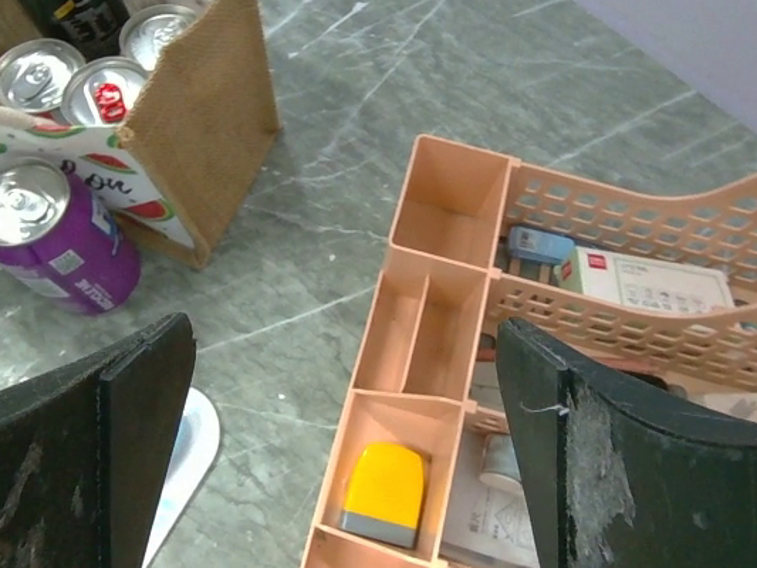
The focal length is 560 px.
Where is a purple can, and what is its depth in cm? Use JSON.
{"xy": [37, 220], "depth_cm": 29.5}
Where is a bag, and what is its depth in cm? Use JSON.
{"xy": [173, 171], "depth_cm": 32.8}
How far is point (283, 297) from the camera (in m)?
0.41
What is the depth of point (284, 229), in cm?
42.8
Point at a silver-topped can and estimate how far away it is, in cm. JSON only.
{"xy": [158, 24], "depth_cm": 34.9}
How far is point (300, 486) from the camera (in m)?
0.36
